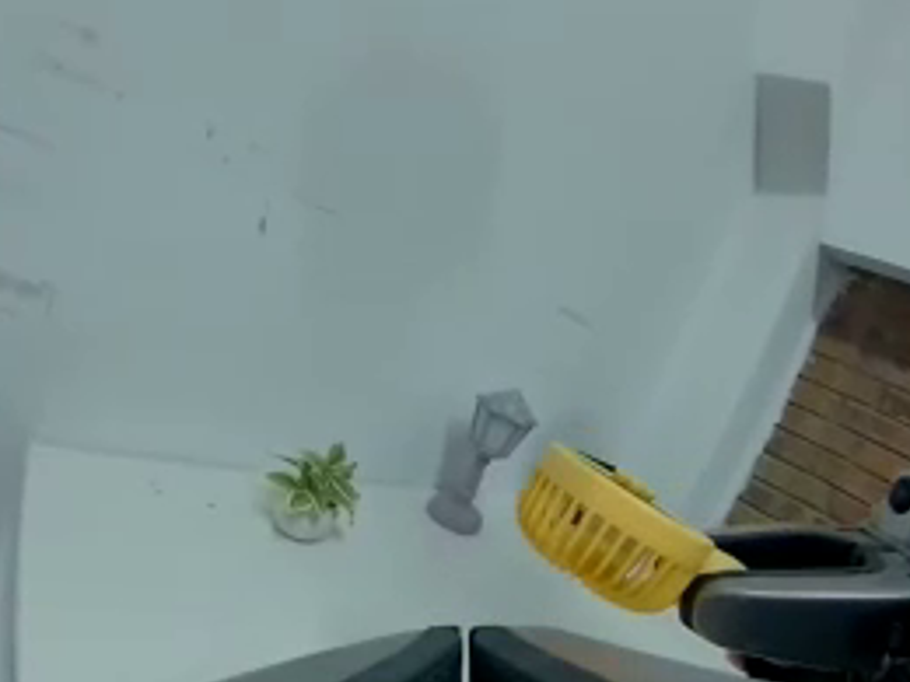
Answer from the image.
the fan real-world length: 2.9 inches
